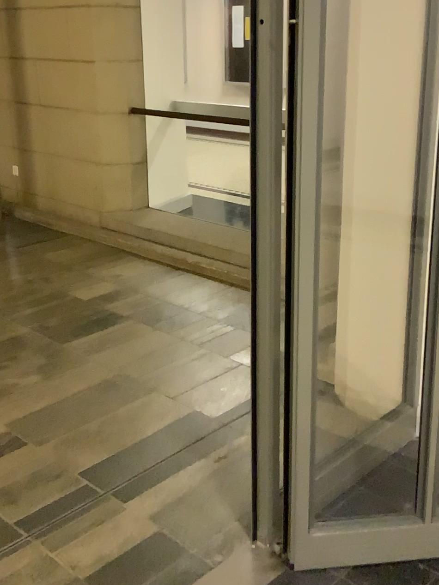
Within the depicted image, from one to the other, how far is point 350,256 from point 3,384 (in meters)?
1.98

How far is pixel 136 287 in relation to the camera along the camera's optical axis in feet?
14.8

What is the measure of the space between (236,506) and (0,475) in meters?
0.86

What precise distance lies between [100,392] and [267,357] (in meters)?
1.40

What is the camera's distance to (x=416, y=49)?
5.74 ft

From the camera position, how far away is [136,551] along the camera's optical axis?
2325 millimetres

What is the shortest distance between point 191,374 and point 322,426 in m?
1.34

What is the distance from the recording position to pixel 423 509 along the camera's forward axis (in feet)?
7.40

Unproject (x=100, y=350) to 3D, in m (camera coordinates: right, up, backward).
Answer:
(-0.59, -0.28, -3.69)

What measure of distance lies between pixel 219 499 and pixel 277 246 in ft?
3.35

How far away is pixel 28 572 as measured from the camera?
225 cm

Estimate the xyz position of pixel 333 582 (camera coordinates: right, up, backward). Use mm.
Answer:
(327, -829, -2191)

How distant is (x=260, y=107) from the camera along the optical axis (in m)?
1.86

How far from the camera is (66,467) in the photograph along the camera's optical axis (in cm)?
274

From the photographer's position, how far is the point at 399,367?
209cm

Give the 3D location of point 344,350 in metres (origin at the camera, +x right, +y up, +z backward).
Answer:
(0.35, -0.16, -2.06)

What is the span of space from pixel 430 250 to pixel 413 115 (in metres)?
0.37

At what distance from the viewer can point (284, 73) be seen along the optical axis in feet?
5.91
